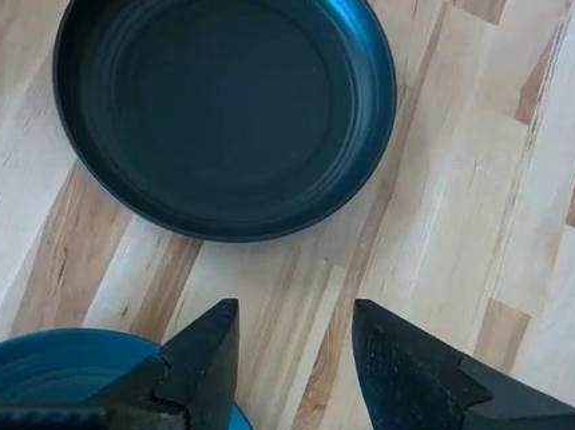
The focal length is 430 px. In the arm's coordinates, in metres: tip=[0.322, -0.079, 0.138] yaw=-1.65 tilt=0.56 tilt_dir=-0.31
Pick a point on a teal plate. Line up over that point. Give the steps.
Teal plate: at (50, 366)
Going straight down, the gripper lands at: (244, 326)
Offset right in the picture ≈ -0.101 m
Offset up in the picture ≈ -0.021 m
Picture right, in the arm's axes = (cos(yaw), sin(yaw)) = (cos(-1.65), sin(-1.65)) = (-0.079, -0.997)
Picture up, in the arm's axes = (-sin(yaw), cos(yaw)) = (0.997, -0.079)
Move = offset right × picture right + offset up × picture up = -0.101 × (-0.079, -0.997) + (-0.021) × (0.997, -0.079) = (-0.013, 0.102) m
New position = tip + move = (0.322, -0.079) + (-0.013, 0.102) = (0.309, 0.023) m
Distance to move = √((-0.013)² + 0.102²) = 0.103 m
Lined up to begin with (within 0.02 m)? 0.103 ≥ 0.02, so no
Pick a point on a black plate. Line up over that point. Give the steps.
Black plate: at (225, 95)
Going straight down, the gripper lands at: (244, 326)
Offset right in the picture ≈ -0.014 m
Offset up in the picture ≈ 0.139 m
Picture right, in the arm's axes = (cos(yaw), sin(yaw)) = (cos(-1.65), sin(-1.65)) = (-0.079, -0.997)
Picture up, in the arm's axes = (-sin(yaw), cos(yaw)) = (0.997, -0.079)
Move = offset right × picture right + offset up × picture up = -0.014 × (-0.079, -0.997) + 0.139 × (0.997, -0.079) = (0.140, 0.003) m
New position = tip + move = (0.322, -0.079) + (0.140, 0.003) = (0.462, -0.076) m
Distance to move = √(0.140² + 0.003²) = 0.140 m
Lined up to begin with (within 0.02 m)? 0.140 ≥ 0.02, so no
